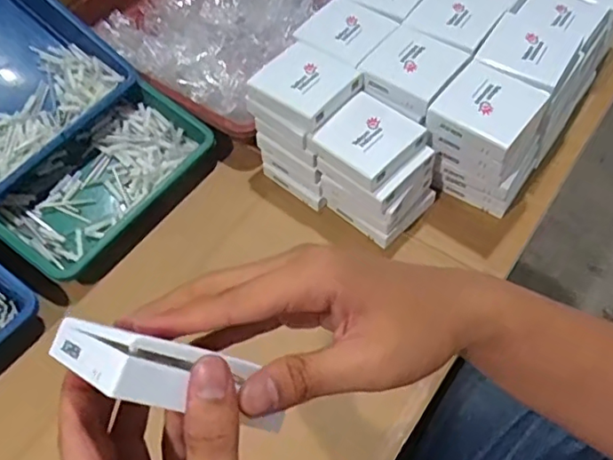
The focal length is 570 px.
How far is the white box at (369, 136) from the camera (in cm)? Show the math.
Endpoints: (337, 169), (396, 111)
Real size ≈ 8.2 cm
Size in pixels = √((396 - 337)² + (169 - 111)²) = 83 px
Distance from the camera = focal length × real size / size in pixels = 570 × 8.2 / 83 = 56.3 cm
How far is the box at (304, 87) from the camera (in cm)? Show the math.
Endpoints: (247, 97), (361, 76)
Real size ≈ 11.8 cm
Size in pixels = √((361 - 247)² + (97 - 76)²) = 116 px
Distance from the camera = focal length × real size / size in pixels = 570 × 11.8 / 116 = 58.0 cm
